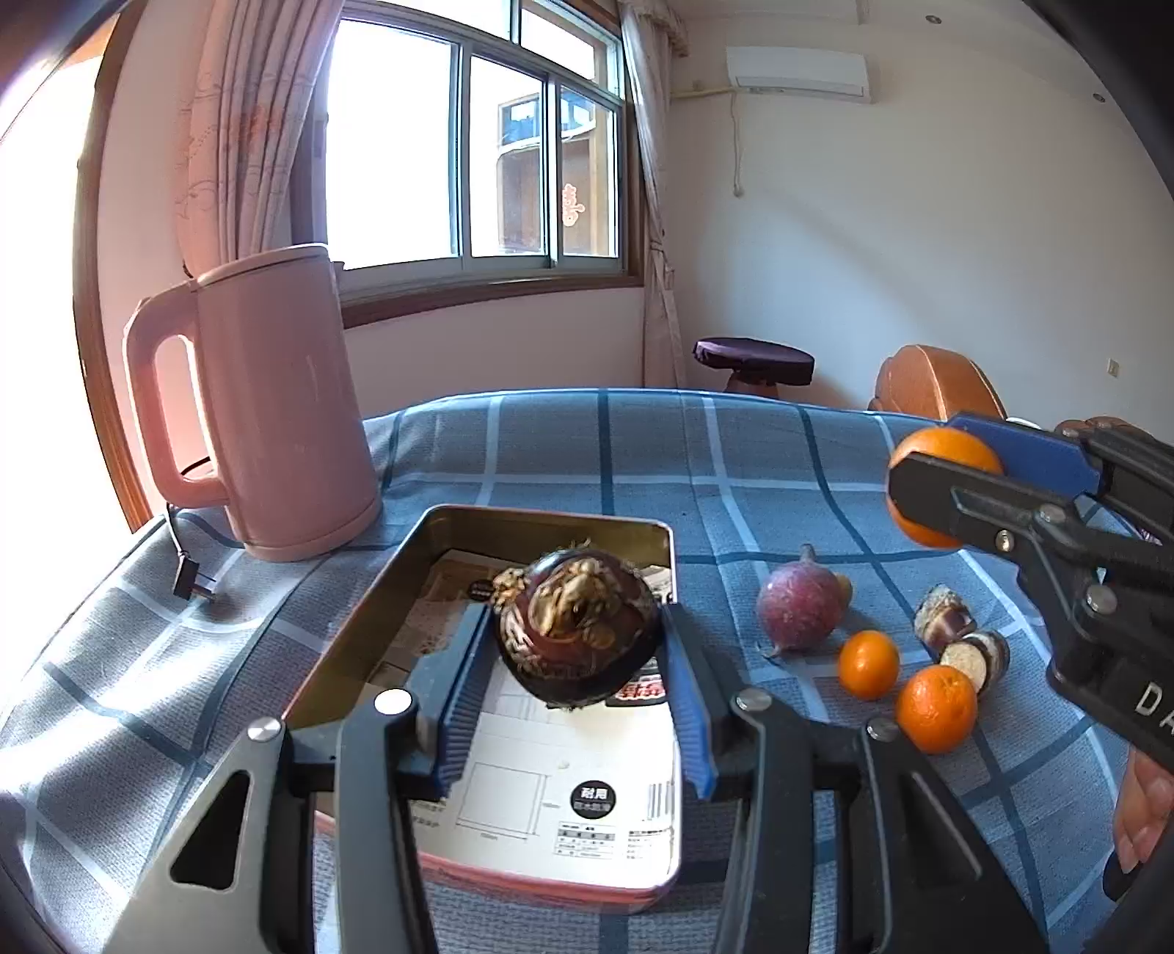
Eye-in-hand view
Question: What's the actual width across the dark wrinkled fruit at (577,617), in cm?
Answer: About 3.9 cm.

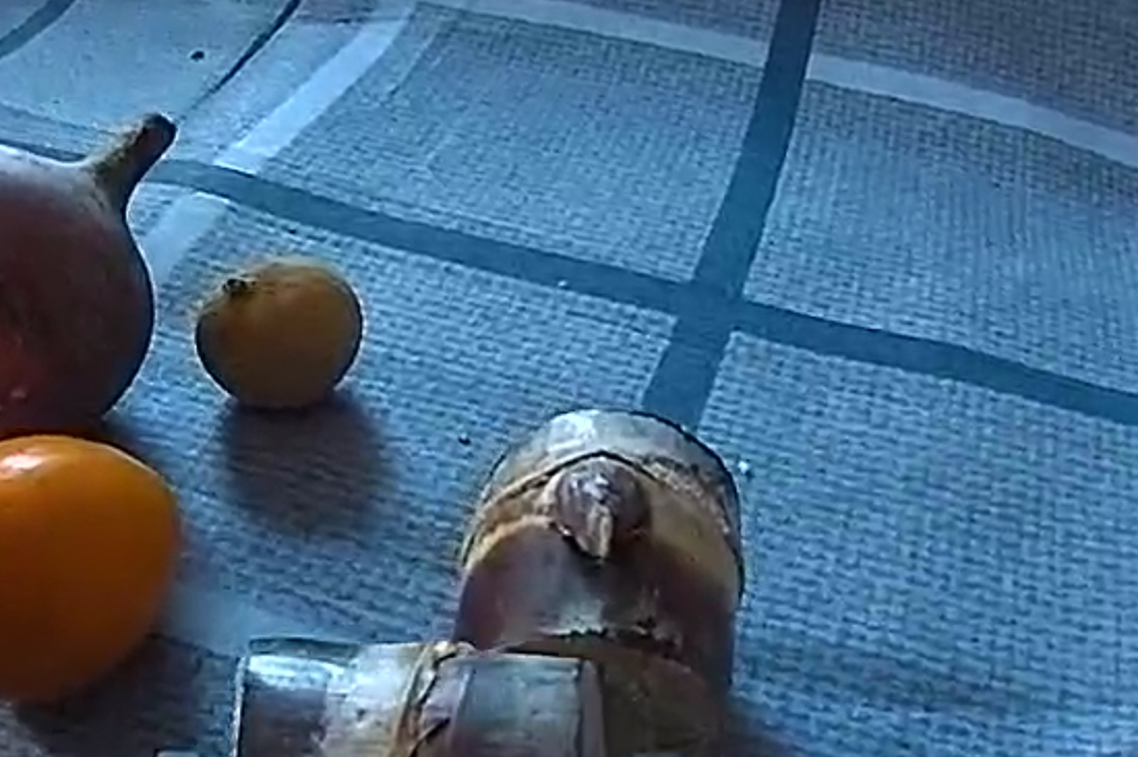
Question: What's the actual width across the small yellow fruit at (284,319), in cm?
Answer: About 2.7 cm.

